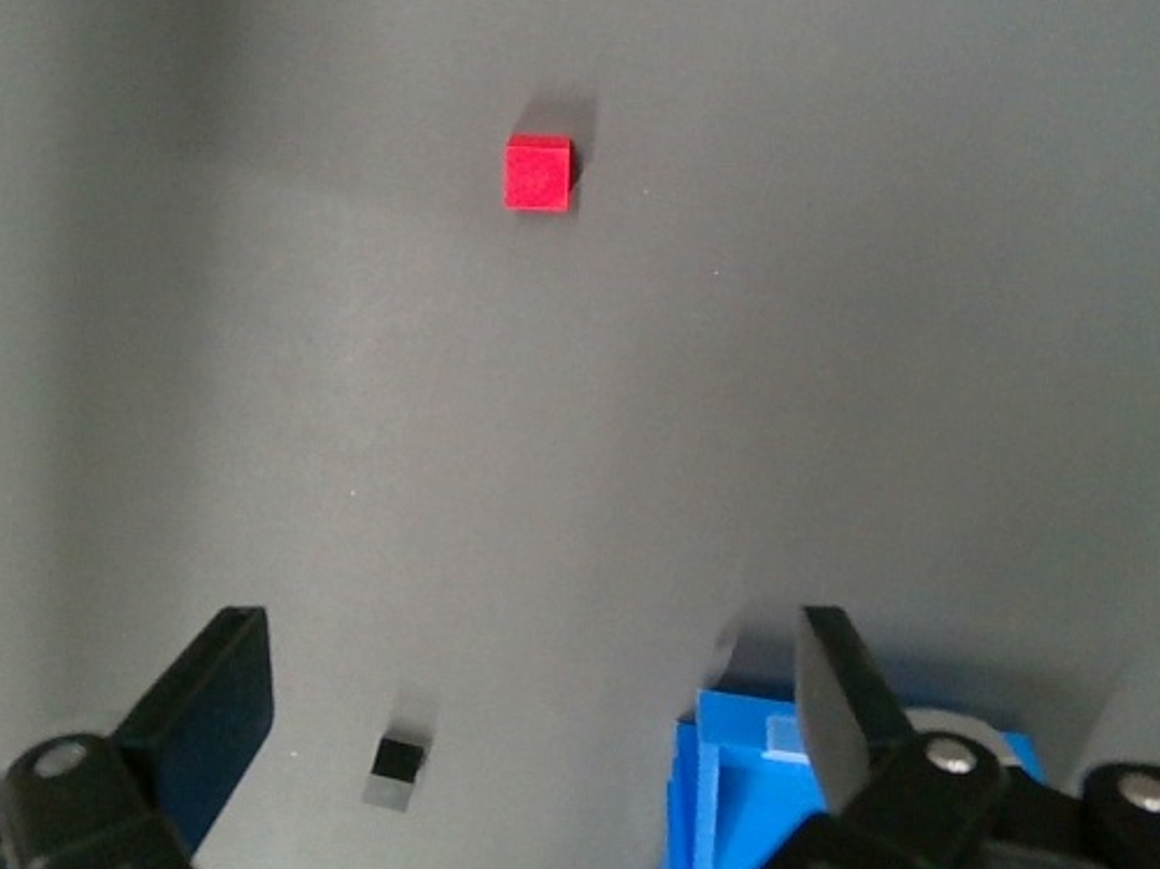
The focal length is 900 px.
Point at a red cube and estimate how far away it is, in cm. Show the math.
Location: (540, 159)
Edges: (536, 209), (540, 135)
Apparent size = √((540 - 536)² + (209 - 135)²) = 74 px
Real size ≈ 4.3 cm
Depth = focal length · real size / apparent size = 900 · 4.3 / 74 = 52.3 cm
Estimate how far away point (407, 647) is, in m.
0.683
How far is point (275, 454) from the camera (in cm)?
62.4
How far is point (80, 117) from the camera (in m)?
0.541
